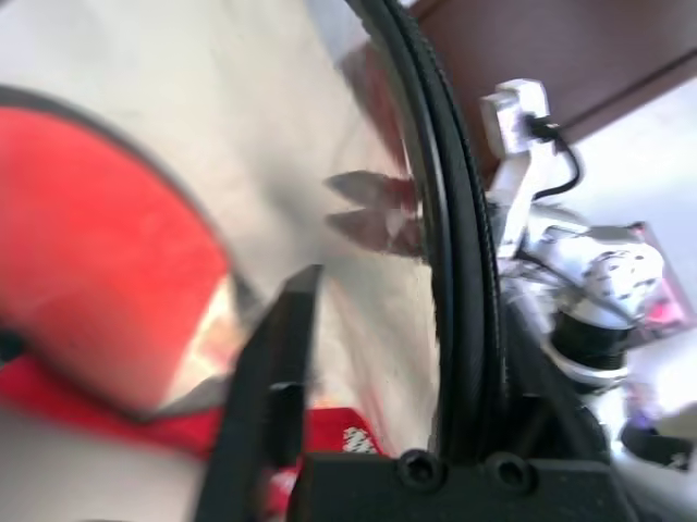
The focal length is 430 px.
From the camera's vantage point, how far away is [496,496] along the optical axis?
58 millimetres
